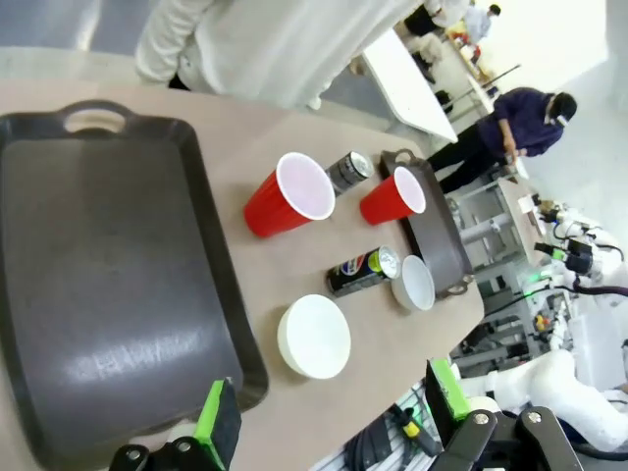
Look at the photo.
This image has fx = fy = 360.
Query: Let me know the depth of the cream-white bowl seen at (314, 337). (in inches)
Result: 18.0
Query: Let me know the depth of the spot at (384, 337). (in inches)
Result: 24.7
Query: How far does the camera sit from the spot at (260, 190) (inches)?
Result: 18.4
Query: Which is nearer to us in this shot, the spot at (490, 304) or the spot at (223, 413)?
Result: spot at (223, 413)
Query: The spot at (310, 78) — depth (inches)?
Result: 26.0
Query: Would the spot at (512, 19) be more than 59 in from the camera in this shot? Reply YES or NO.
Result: YES.
